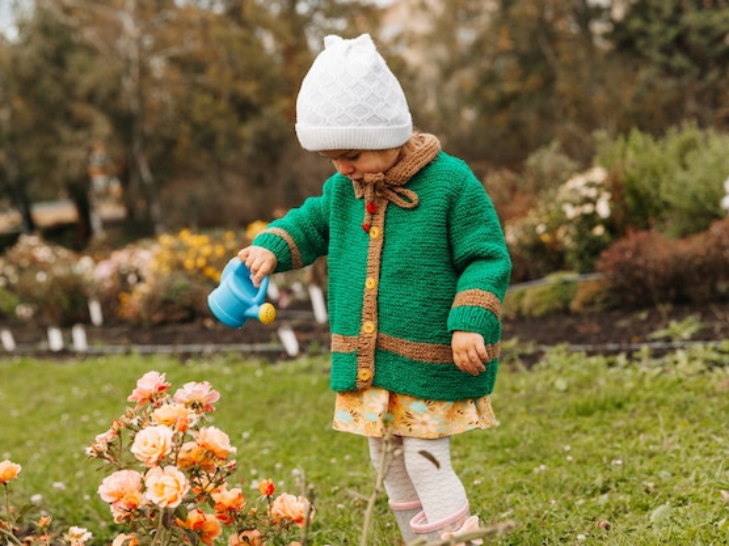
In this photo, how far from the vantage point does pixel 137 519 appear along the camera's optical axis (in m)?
1.96

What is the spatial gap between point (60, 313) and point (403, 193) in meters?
9.01

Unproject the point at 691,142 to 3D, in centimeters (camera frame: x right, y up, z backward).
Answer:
(332, 133, -843)

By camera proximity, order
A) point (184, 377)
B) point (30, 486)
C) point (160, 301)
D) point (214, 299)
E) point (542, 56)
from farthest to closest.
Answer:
point (542, 56)
point (160, 301)
point (184, 377)
point (30, 486)
point (214, 299)

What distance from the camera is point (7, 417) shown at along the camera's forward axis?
6.03 m

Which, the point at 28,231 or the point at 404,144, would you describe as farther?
the point at 28,231

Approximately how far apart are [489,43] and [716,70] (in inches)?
287

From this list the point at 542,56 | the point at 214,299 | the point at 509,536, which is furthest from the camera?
the point at 542,56

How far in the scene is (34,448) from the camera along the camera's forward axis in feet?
16.0

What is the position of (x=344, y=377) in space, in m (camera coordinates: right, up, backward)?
(-0.06, -0.29, -2.29)

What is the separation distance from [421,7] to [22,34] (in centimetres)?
1172

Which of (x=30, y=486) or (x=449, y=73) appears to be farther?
(x=449, y=73)

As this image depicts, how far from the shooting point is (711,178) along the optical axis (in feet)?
22.9

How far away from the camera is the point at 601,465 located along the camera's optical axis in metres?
3.37

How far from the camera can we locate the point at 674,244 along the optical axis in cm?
629

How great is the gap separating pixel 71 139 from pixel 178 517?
21179mm

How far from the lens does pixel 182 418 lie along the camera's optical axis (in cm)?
186

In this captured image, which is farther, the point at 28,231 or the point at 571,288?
the point at 28,231

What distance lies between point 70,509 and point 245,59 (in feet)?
61.2

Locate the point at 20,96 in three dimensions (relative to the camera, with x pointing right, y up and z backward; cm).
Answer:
(-911, 469, -2170)

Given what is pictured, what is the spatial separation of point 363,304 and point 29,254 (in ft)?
37.2

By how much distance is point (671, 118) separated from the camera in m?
19.3

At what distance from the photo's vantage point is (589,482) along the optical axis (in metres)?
3.21
